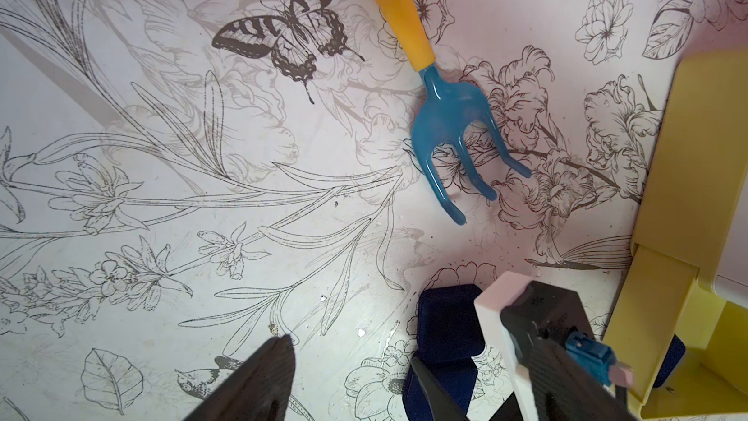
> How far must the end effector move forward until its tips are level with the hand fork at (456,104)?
7 inches
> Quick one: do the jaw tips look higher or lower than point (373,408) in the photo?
higher
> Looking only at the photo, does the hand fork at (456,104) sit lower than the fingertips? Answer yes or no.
no
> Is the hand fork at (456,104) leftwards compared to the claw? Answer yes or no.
no
